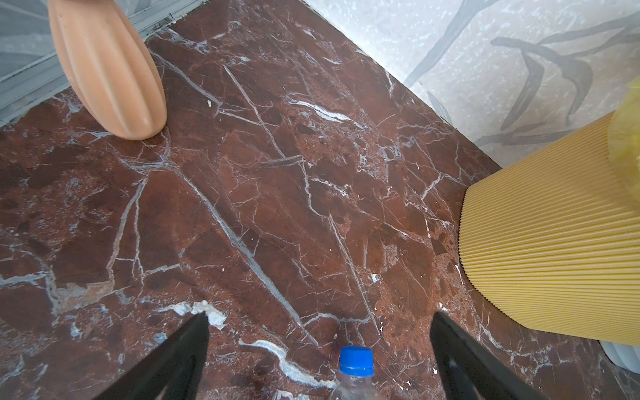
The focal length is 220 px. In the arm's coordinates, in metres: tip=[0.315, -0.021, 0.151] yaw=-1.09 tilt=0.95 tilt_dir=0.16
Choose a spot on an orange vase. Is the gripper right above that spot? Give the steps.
Orange vase: at (112, 74)
Where the gripper would land: (255, 317)
Gap right in the picture ≈ -0.129 m
Gap up in the picture ≈ 0.147 m
Picture right, in the arm's axes = (cos(yaw), sin(yaw)) = (cos(-1.09), sin(-1.09)) = (0.462, -0.887)
Picture up, in the arm's axes = (-sin(yaw), cos(yaw)) = (0.887, 0.462)
Move = gap right * picture right + gap up * picture up = -0.129 * (0.462, -0.887) + 0.147 * (0.887, 0.462) = (0.071, 0.182) m
Target = tip + move = (0.315, -0.021) + (0.071, 0.182) = (0.386, 0.161) m
Distance to move = sqrt(0.071^2 + 0.182^2) = 0.195 m
Lined up (within 0.02 m)? 0.195 >= 0.02, so no
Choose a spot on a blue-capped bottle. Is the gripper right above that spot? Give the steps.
Blue-capped bottle: at (358, 365)
Where the gripper would land: (255, 317)
Gap right in the picture ≈ 0.085 m
Gap up in the picture ≈ -0.036 m
Picture right, in the arm's axes = (cos(yaw), sin(yaw)) = (cos(-1.09), sin(-1.09)) = (0.462, -0.887)
Picture up, in the arm's axes = (-sin(yaw), cos(yaw)) = (0.887, 0.462)
Move = gap right * picture right + gap up * picture up = 0.085 * (0.462, -0.887) + (-0.036) * (0.887, 0.462) = (0.007, -0.092) m
Target = tip + move = (0.315, -0.021) + (0.007, -0.092) = (0.322, -0.113) m
Distance to move = sqrt(0.007^2 + (-0.092)^2) = 0.092 m
Lined up (within 0.02 m)? 0.092 >= 0.02, so no
